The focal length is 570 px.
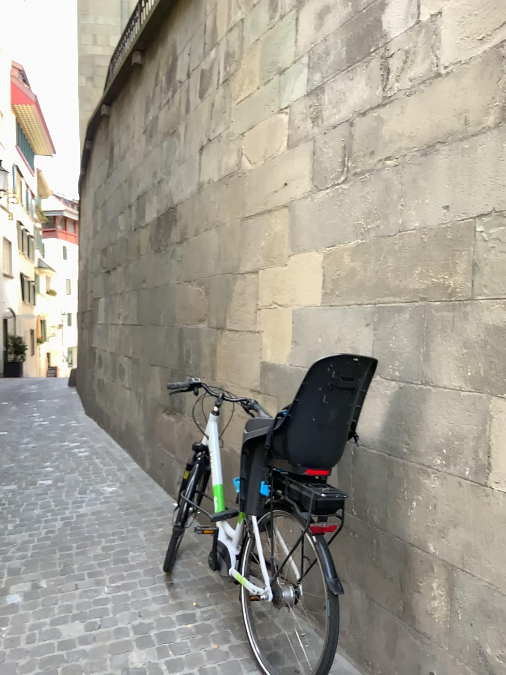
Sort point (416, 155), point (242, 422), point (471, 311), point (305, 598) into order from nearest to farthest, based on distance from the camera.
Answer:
point (471, 311) → point (416, 155) → point (305, 598) → point (242, 422)

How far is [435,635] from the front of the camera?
6.41ft

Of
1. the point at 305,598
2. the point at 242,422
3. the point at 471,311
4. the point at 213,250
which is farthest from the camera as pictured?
the point at 213,250

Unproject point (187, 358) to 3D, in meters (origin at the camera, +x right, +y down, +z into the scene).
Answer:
(-0.51, 0.18, 4.29)

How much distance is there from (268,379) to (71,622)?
1533 millimetres

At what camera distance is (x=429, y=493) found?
6.54 feet

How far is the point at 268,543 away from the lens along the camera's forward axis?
235cm

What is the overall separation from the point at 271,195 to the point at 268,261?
359mm

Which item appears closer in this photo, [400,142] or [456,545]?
[456,545]

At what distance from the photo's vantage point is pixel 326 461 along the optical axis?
2150mm

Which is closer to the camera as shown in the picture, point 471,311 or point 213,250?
point 471,311

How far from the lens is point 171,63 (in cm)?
481

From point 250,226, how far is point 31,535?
249cm

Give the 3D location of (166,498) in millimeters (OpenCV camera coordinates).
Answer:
(-699, 1293, 4492)

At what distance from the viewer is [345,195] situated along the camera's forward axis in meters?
2.48

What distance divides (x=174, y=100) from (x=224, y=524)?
11.6 feet

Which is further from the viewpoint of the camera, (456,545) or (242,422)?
(242,422)

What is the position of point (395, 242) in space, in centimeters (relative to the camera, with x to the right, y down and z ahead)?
(55, -36, 219)

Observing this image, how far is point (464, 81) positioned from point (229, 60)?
2146mm

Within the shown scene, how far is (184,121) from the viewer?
445 cm

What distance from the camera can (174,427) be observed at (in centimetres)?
444

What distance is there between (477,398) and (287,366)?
1.20 metres

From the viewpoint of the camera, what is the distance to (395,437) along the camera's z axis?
7.08ft
